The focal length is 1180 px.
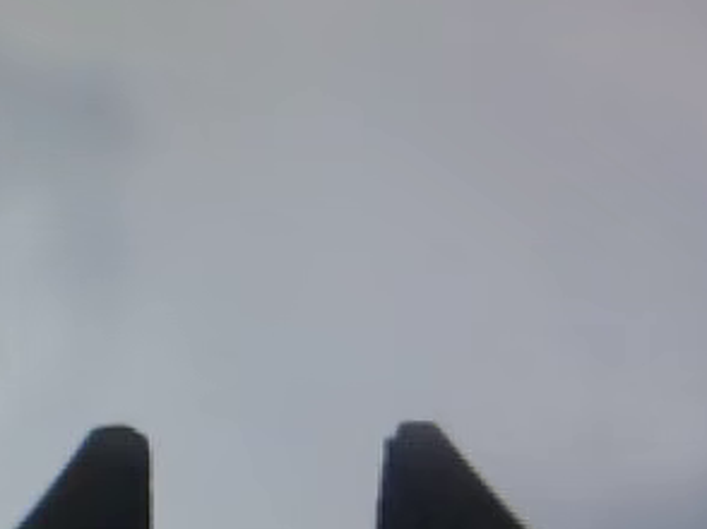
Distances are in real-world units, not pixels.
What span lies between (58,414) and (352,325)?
0.323 feet

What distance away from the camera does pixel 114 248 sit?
37.7cm

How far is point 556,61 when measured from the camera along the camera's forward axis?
38.3cm

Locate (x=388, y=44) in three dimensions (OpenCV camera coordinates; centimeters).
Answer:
(1.1, -7.1, 38.0)

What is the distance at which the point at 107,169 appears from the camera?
0.376 meters

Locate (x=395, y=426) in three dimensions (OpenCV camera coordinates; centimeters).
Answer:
(1.3, 5.2, 38.3)

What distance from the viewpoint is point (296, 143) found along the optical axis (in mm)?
379

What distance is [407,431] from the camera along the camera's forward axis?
1.255ft

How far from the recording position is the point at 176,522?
38.0cm

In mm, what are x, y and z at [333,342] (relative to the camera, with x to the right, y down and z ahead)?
(-7, 25, 381)

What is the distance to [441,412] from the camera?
38.4cm

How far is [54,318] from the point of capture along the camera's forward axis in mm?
376

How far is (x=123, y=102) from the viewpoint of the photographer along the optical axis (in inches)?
14.81

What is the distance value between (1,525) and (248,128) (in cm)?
15.0

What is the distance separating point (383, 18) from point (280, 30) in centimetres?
3.4

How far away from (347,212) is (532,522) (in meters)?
0.114

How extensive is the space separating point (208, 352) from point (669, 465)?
0.490ft
